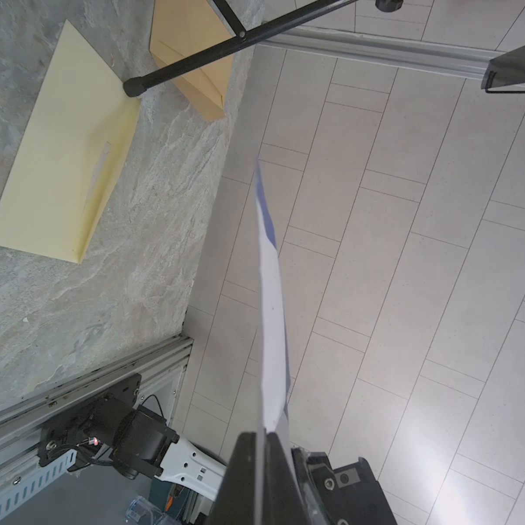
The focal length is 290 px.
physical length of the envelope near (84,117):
8.6 inches
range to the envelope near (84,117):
13.1 inches
